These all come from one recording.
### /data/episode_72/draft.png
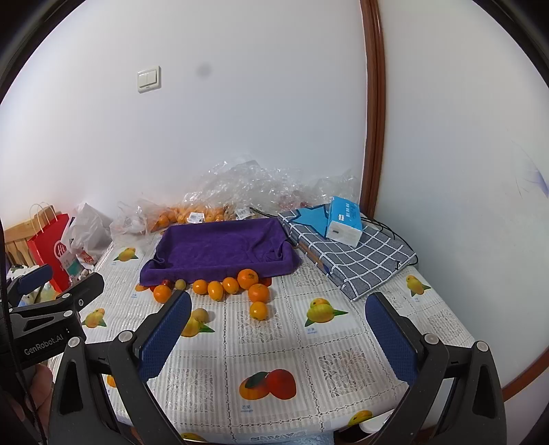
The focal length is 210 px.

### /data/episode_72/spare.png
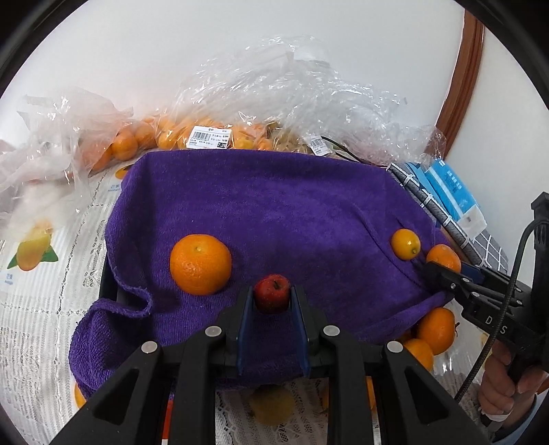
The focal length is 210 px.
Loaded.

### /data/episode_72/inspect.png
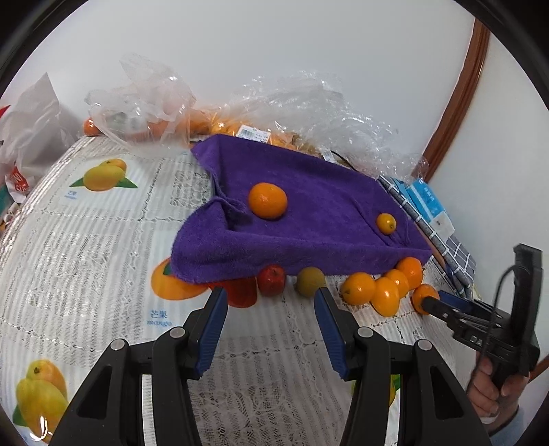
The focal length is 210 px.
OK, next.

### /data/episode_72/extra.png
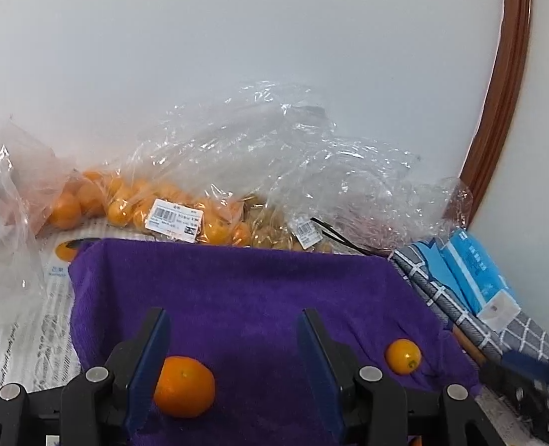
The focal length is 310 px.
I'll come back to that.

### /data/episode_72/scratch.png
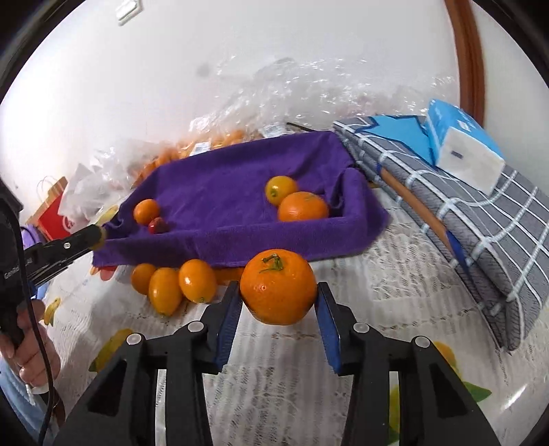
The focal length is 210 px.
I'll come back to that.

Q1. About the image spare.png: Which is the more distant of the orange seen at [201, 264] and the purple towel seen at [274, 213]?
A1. The purple towel

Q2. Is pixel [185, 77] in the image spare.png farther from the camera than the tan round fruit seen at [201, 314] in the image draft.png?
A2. No

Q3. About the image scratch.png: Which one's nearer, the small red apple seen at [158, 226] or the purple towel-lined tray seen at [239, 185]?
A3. The small red apple

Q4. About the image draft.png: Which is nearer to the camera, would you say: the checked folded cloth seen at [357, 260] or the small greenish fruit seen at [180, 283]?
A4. The small greenish fruit

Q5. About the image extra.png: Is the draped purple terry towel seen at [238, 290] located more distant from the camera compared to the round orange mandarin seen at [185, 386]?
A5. Yes

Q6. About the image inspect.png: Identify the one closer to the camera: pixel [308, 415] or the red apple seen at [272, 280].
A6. Pixel [308, 415]

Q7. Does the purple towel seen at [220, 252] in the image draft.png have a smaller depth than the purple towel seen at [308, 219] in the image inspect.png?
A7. No

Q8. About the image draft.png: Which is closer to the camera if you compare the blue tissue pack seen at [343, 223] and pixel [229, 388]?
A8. Pixel [229, 388]

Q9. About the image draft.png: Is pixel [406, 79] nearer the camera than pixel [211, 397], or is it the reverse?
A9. Pixel [211, 397]

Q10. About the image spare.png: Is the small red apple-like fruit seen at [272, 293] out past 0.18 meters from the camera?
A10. No

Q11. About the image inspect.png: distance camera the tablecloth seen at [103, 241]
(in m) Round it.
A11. 0.13 meters

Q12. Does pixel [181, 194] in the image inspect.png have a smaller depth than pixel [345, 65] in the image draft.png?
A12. Yes

